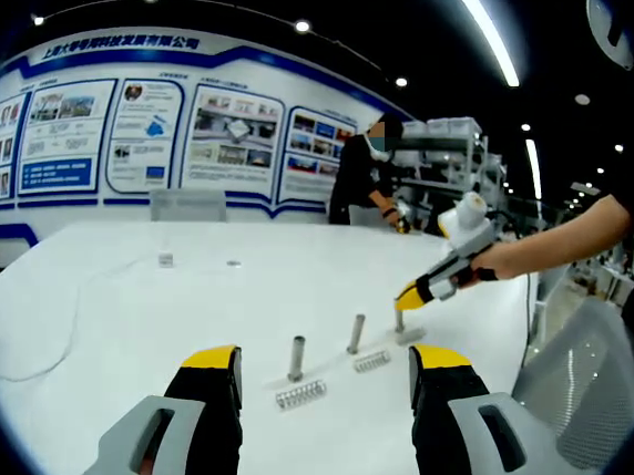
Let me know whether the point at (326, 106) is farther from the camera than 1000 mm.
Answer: Yes
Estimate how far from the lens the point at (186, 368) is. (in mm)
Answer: About 75 mm
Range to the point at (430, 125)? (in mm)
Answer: About 2293 mm
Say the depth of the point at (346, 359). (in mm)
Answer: About 276 mm
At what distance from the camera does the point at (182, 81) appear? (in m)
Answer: About 1.545 m
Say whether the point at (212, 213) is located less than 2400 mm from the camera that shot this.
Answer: Yes
